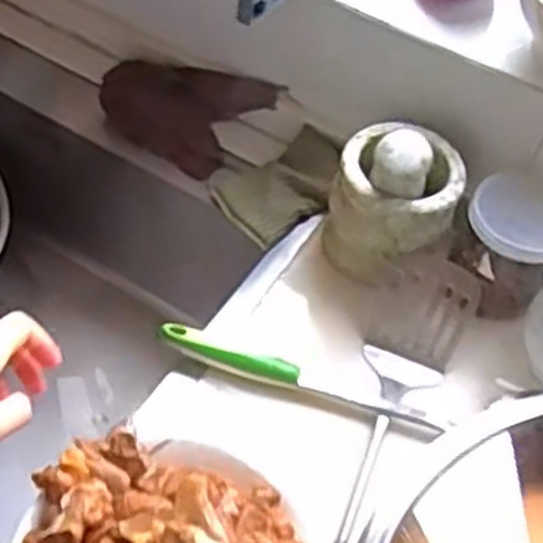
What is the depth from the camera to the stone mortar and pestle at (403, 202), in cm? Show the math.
Opposite edges: (380, 122), (379, 282)
Physical size across the line of sight ≈ 13.5 cm
Size in pixels = √((380 − 379)² + (282 − 122)²) = 160 px
Focal length ≈ 890 px
Distance = focal length × physical size ÷ size in pixels = 890 × 13.5 ÷ 160 = 75.1 cm
